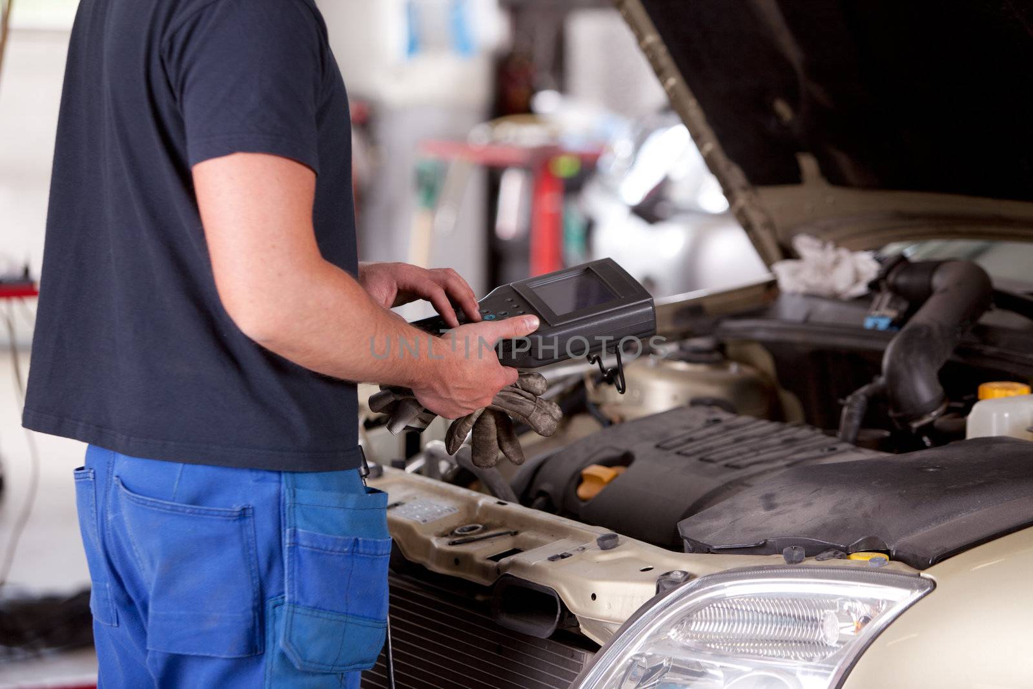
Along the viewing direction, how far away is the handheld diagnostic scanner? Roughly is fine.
approximately 1.8 m
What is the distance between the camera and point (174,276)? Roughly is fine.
approximately 1.6 m
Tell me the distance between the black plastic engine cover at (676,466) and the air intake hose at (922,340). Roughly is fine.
approximately 0.5 m
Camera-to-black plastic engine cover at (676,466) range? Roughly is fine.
approximately 2.1 m
